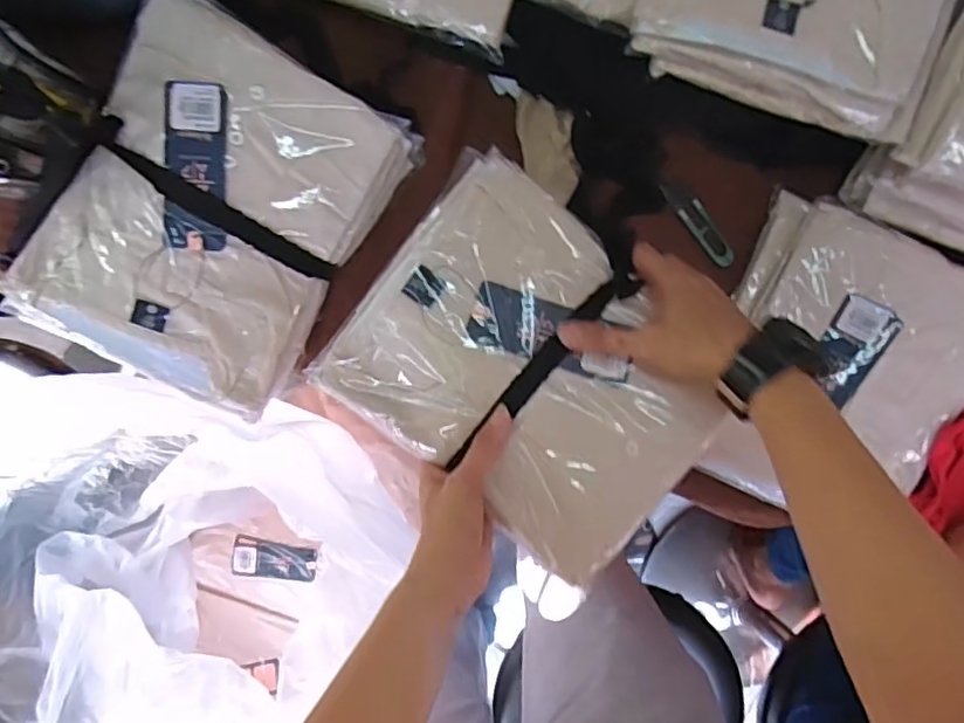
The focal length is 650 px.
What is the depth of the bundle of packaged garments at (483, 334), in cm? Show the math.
Opposite edges: (394, 257), (678, 481)
Physical span ≈ 26.5 cm
Span in pixels = √((678 − 394)² + (481 − 257)²) = 362 px
Distance from the camera = focal length × physical span / span in pixels = 650 × 26.5 / 362 = 47.6 cm
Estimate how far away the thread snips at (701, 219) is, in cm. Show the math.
Opposite edges: (664, 180), (730, 266)
Physical span ≈ 10.2 cm
Span in pixels = √((730 − 664)² + (266 − 180)²) = 108 px
Distance from the camera = focal length × physical span / span in pixels = 650 × 10.2 / 108 = 61.4 cm
